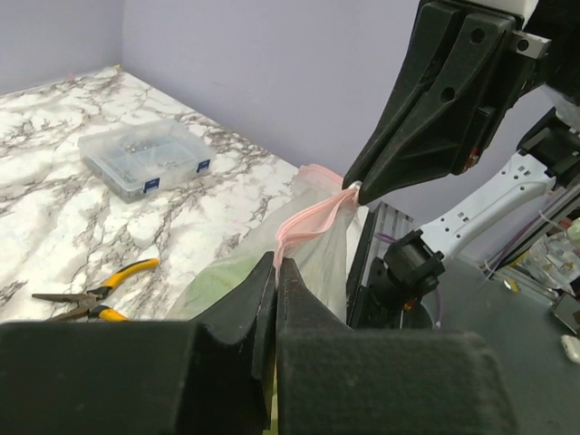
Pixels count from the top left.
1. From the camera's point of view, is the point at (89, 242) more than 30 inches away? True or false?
False
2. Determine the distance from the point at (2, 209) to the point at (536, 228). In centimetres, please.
Around 95.7 centimetres
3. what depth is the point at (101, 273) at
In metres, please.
Around 0.468 metres
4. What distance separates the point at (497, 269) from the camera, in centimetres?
Around 83.4 centimetres
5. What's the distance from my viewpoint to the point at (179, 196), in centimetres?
Around 63.0 centimetres
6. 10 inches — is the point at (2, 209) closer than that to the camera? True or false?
False
